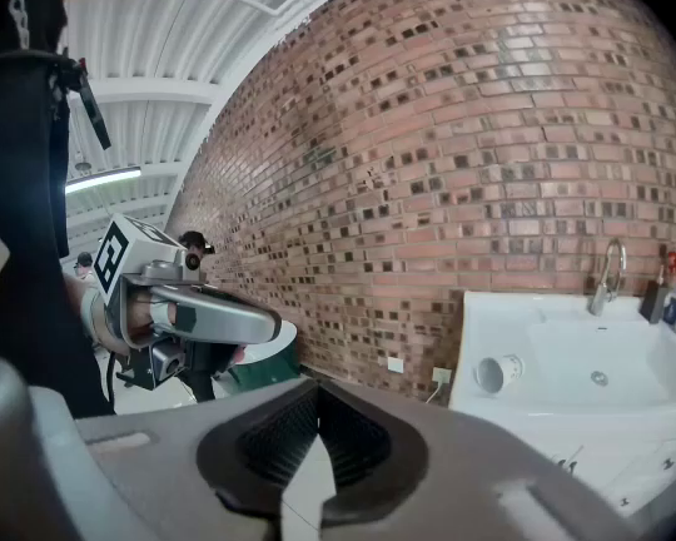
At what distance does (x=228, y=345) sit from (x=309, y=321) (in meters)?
1.179

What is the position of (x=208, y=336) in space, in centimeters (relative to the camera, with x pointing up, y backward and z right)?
(-4.9, -11.7, -9.6)

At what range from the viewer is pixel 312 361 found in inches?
56.10

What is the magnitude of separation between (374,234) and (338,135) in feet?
1.645

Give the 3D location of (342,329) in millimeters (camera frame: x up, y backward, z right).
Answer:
(-363, -1126, 30)

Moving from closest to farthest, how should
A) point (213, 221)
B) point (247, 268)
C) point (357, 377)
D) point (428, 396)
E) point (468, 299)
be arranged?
point (468, 299)
point (428, 396)
point (357, 377)
point (247, 268)
point (213, 221)

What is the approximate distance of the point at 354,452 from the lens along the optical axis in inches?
2.66

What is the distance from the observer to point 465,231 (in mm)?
633

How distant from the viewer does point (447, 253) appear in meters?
0.690

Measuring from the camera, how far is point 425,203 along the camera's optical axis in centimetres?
69.1

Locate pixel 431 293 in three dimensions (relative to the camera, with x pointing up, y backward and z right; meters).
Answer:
(-0.094, -0.766, 0.395)

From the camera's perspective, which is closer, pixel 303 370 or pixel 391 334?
pixel 391 334

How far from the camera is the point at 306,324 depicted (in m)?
1.328

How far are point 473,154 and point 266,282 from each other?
59.90 inches

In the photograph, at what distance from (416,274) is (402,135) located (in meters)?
0.565

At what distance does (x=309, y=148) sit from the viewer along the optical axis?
0.909 meters

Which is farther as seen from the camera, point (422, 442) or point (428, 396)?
point (428, 396)

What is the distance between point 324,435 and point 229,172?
1877mm

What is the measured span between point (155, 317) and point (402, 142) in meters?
0.873

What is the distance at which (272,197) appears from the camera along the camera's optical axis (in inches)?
46.32

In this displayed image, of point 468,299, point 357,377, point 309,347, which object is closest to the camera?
point 468,299

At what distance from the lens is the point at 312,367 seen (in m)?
1.451

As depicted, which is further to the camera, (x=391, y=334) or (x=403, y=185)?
(x=391, y=334)
